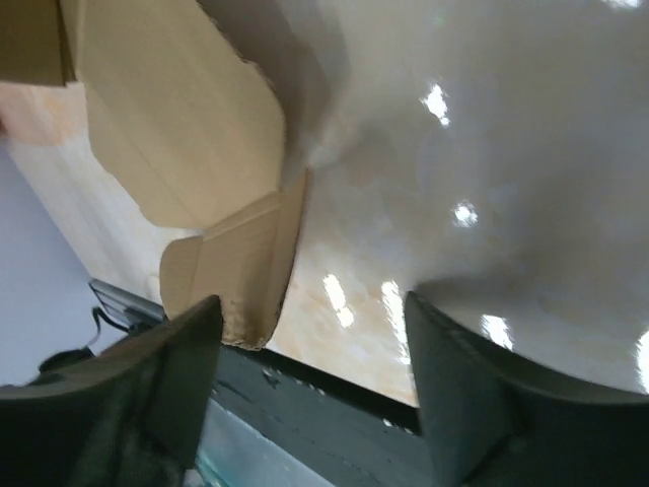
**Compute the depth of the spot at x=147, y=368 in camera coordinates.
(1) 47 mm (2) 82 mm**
2

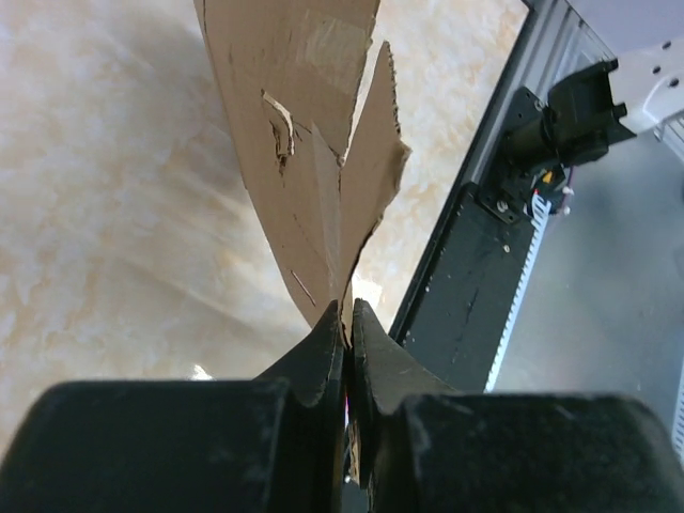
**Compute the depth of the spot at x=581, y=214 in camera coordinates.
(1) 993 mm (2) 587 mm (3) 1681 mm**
2

